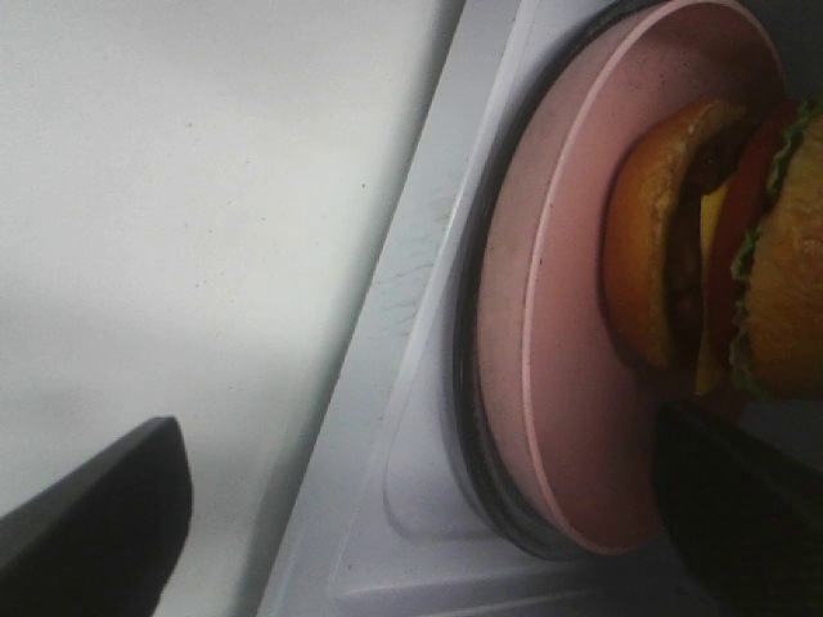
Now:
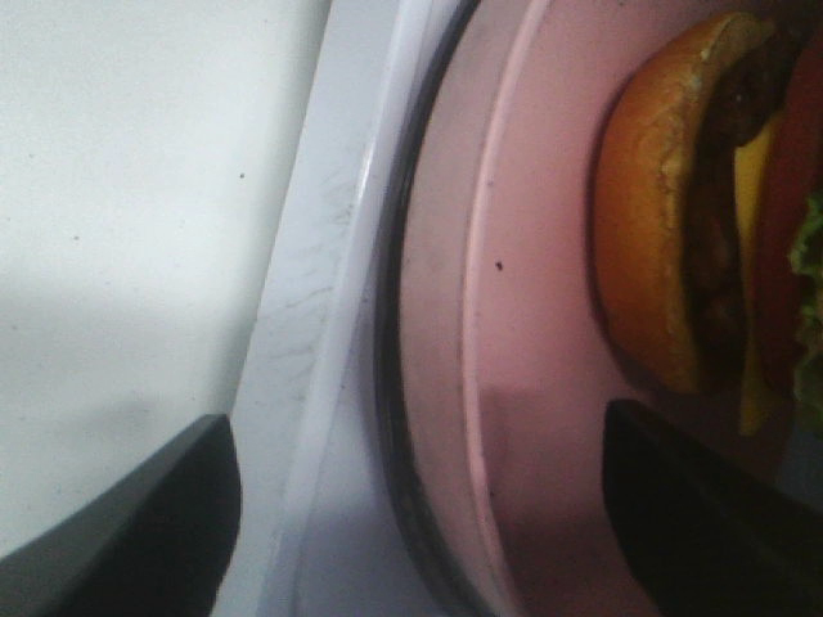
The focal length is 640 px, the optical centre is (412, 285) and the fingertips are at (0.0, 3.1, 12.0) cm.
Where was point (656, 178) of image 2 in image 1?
[650, 210]
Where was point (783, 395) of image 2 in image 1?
[723, 363]
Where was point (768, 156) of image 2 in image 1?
[724, 202]
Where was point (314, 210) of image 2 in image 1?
[421, 212]
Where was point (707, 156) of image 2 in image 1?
[685, 199]
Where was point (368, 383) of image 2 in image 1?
[446, 325]
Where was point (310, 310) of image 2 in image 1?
[415, 278]
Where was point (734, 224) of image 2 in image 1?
[699, 245]
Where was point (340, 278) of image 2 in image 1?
[438, 258]
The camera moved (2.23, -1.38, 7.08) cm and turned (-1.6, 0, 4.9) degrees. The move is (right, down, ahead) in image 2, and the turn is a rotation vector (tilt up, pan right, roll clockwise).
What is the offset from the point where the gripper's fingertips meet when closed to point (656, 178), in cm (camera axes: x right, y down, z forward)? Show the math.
Same point in image 1: (650, 210)
Lens distortion: small
Corrected for the turn = (650, 210) rotated by (1.6, 0, -4.9) degrees = (643, 172)
Parallax in x = 643 − 656 = -13 px
Pixels from centre = 643 − 412 = 231 px
Depth = (focal length × move right − pixels from centre × move ahead) / parallax = (640 × 2.23 − 231 × 7.08) / (-13) = (1427.2 − 1635.48) / (-13) = -208.28 / (-13) = 16.0 cm
Right of the camera = (x − centre x) × depth / focal length = (656 − 412) × 16.0 / 640 = 6.1 cm
Down from the camera = (y − centre y) × depth / focal length = (178 − 285) × 16.0 / 640 = -2.7 cm
From the fingertips = (right, down, depth) − fingertips = (6.1, -2.7, 16.0) − (0.0, 3.1, 12.0) = (6.1, -5.8, 4.0) cm
If I closed now, would that point be between the fingertips? no
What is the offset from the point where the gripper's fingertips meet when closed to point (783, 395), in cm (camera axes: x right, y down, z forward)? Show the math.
Same point in image 1: (723, 363)
Lens distortion: small
Corrected for the turn = (723, 363) rotated by (1.6, 0, -4.9) degrees = (727, 318)
Parallax in y = 318 − 395 = -77 px
Pixels from centre = 318 − 285 = 33 px
Depth = (focal length × move down − pixels from centre × move ahead) / parallax = (640 × (-1.38) − 33 × 7.08) / (-77) = (-883.2 − 233.64) / (-77) = -1116.84 / (-77) = 14.5 cm
Right of the camera = (x − centre x) × depth / focal length = (783 − 412) × 14.5 / 640 = 8.4 cm
Down from the camera = (y − centre y) × depth / focal length = (395 − 285) × 14.5 / 640 = 2.5 cm
From the fingertips = (right, down, depth) − fingertips = (8.4, 2.5, 14.5) − (0.0, 3.1, 12.0) = (8.4, -0.6, 2.5) cm
If I closed now, would that point be between the fingertips? no
